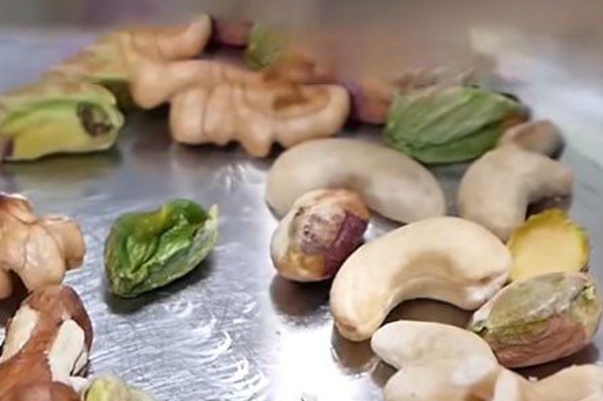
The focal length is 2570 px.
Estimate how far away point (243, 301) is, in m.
0.375
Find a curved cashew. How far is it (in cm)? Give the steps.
Location: (418, 272)
Opposite edges: (331, 300), (504, 245)
Apparent size = sqrt((504 - 331)^2 + (300 - 245)^2) = 182 px
Actual size ≈ 2.6 cm
Distance = focal length * actual size / apparent size = 2570 * 2.6 / 182 = 36.7 cm
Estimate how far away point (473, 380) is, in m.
0.336
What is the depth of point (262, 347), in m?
0.366
